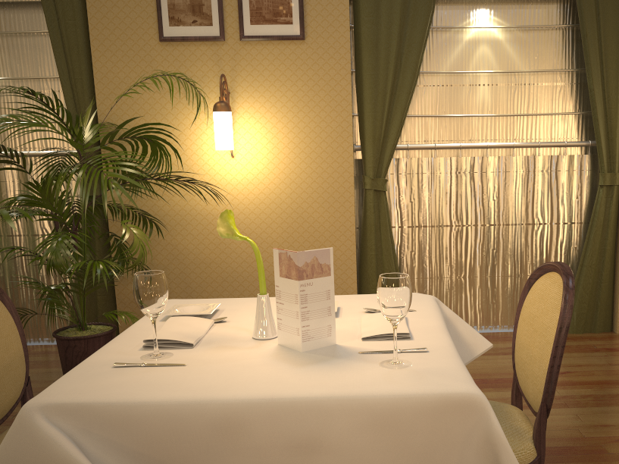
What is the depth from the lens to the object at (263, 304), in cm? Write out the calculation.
Opposite edges: (228, 209), (270, 339)
Real size parallel to the image plane ≈ 39.7 cm
Apparent size = √((270 - 228)² + (339 - 209)²) = 137 px
Focal length ≈ 670 px
Depth = focal length × real size / apparent size = 670 × 39.7 / 137 = 194.2 cm
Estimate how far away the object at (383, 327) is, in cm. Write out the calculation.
Opposite edges: (361, 326), (408, 325)
Real size parallel to the image plane ≈ 14.4 cm
Apparent size = √((408 - 361)² + (326 - 325)²) = 47 px
Depth = focal length × real size / apparent size = 670 × 14.4 / 47 = 205.3 cm
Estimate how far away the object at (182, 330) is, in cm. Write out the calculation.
Opposite edges: (143, 346), (213, 321)
Real size parallel to the image plane ≈ 22.2 cm
Apparent size = √((213 - 143)² + (346 - 321)²) = 74 px
Depth = focal length × real size / apparent size = 670 × 22.2 / 74 = 201.0 cm
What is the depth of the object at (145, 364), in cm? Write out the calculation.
Opposite edges: (113, 364), (186, 364)
Real size parallel to the image plane ≈ 18.6 cm
Apparent size = 186 - 113 = 73 px
Depth = focal length × real size / apparent size = 670 × 18.6 / 73 = 170.7 cm
